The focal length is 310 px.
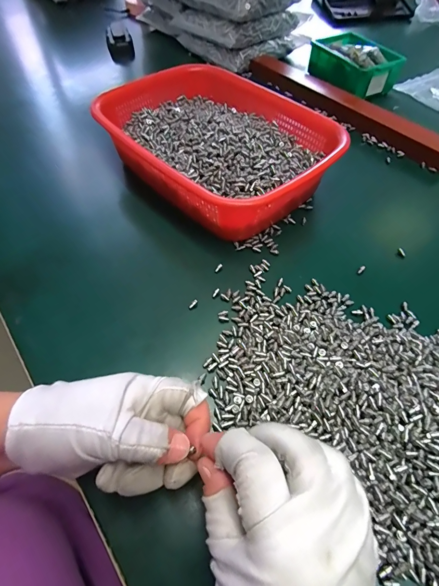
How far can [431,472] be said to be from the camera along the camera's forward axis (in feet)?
0.708

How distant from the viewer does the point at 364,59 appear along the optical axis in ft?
1.636

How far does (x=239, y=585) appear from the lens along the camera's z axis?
13.6 centimetres

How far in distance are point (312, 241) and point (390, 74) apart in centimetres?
39.9

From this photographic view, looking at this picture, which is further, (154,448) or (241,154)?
(241,154)

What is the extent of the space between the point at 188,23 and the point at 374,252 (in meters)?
0.603

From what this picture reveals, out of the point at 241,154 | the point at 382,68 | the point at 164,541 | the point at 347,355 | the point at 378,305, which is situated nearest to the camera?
the point at 164,541

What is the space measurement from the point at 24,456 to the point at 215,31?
2.306 feet

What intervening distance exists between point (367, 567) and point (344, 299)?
0.707 ft

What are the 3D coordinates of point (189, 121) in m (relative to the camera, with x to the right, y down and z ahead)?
(-0.039, -0.224, 0.408)

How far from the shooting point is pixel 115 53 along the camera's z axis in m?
0.678

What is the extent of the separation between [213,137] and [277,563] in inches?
15.16

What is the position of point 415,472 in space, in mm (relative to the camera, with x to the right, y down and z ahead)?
(137, 126, 219)

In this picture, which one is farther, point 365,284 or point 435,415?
point 365,284

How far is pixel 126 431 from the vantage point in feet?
0.586

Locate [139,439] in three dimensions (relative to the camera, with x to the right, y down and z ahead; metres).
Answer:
(-0.046, 0.083, 0.178)

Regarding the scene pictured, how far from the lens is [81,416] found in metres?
0.182

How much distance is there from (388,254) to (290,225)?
11.4cm

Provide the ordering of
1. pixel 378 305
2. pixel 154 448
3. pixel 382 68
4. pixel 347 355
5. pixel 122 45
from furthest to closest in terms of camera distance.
1. pixel 122 45
2. pixel 382 68
3. pixel 378 305
4. pixel 347 355
5. pixel 154 448

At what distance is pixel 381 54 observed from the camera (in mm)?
542

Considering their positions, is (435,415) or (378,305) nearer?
(435,415)

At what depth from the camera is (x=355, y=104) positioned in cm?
51.0

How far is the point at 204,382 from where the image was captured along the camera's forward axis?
0.265m
